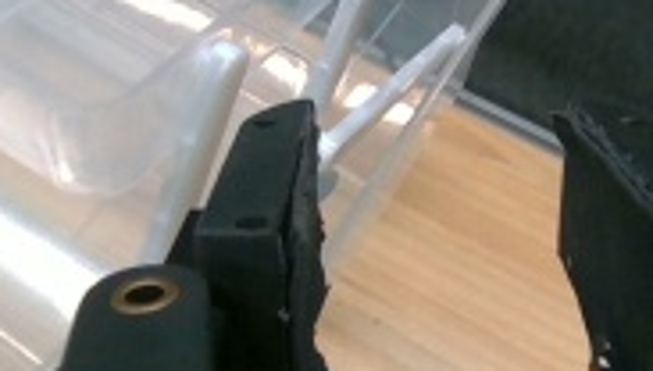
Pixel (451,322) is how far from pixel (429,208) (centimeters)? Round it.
6 cm
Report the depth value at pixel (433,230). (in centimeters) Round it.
36 cm
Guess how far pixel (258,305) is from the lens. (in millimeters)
75 mm
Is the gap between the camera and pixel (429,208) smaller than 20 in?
yes
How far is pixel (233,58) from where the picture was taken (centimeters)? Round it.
13 cm
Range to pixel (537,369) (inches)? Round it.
13 in
